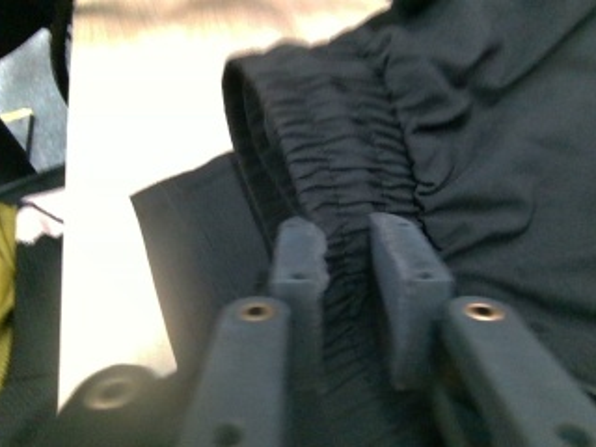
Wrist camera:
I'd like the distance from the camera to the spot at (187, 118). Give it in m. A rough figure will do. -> 0.21
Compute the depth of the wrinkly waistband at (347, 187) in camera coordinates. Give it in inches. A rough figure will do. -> 5
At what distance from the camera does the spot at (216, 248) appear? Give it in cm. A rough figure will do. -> 16
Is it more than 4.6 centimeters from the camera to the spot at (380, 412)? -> Yes
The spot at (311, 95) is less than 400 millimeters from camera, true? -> Yes
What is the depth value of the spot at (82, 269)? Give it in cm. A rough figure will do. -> 17
